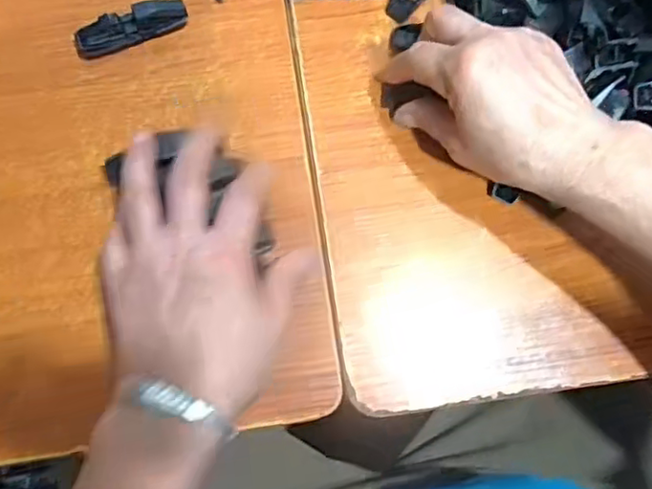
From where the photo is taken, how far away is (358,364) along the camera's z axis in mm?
357

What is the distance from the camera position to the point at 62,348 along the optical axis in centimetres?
35.0

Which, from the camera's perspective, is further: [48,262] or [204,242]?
[48,262]

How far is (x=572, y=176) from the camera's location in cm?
30.4

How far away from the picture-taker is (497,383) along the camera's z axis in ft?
1.178

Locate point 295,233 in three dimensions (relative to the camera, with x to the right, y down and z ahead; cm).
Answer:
(-1.9, -0.7, 37.1)

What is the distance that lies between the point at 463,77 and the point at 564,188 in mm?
76

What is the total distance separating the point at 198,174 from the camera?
1.084ft

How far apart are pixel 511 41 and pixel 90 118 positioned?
0.864 feet

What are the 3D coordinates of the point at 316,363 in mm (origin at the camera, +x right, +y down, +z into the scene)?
(-6, 69, 355)

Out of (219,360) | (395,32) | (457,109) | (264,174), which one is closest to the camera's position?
(219,360)

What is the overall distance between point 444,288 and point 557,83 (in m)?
0.135

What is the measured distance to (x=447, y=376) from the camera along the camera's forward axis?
14.17 inches

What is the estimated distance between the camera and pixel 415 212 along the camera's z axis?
0.378 m

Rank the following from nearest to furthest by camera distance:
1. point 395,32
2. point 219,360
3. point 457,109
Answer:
point 219,360 < point 457,109 < point 395,32

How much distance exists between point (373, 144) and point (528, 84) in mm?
109

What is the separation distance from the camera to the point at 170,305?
298 millimetres

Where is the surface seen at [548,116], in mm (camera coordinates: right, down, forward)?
(112, -65, 305)

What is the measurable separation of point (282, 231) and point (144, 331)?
0.108 meters

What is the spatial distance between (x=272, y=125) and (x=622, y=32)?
0.236 metres

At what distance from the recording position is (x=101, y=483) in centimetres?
27.2

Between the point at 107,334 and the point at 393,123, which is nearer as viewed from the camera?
the point at 107,334

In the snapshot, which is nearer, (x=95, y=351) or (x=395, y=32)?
(x=95, y=351)
